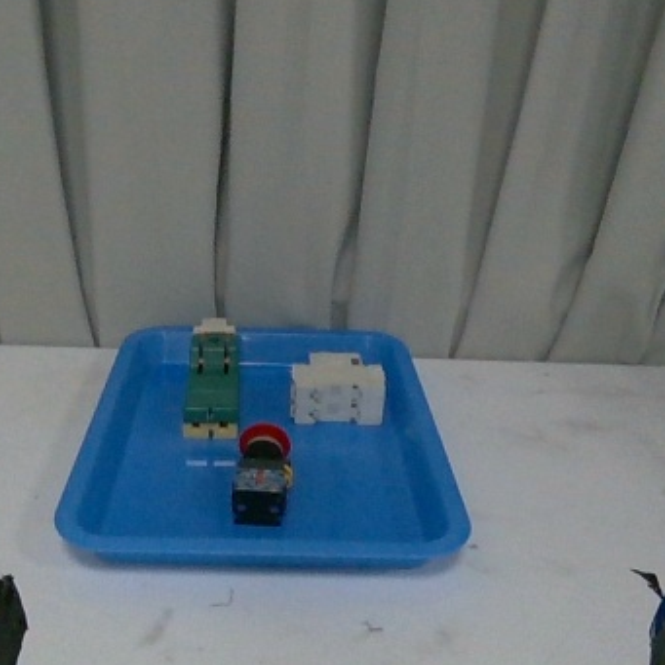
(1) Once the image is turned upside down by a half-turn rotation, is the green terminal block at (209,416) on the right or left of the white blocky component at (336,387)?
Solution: Right.
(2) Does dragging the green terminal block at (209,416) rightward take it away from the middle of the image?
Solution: No.
